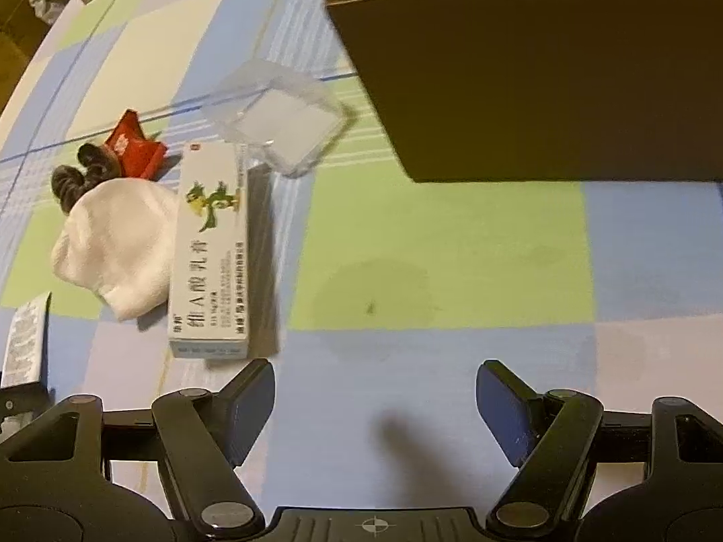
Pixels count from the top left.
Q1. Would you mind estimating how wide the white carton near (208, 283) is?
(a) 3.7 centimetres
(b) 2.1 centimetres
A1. a

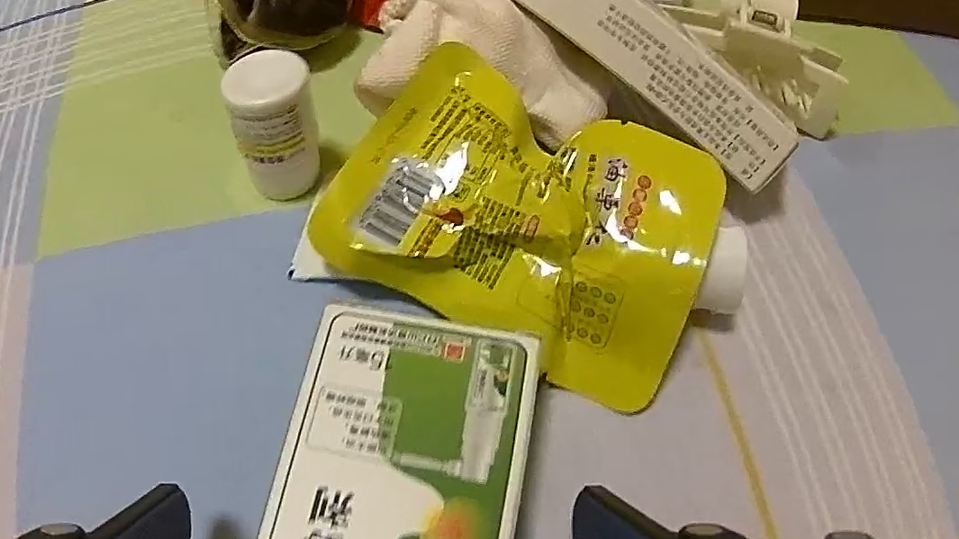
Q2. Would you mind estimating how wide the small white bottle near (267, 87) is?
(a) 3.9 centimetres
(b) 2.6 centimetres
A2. b

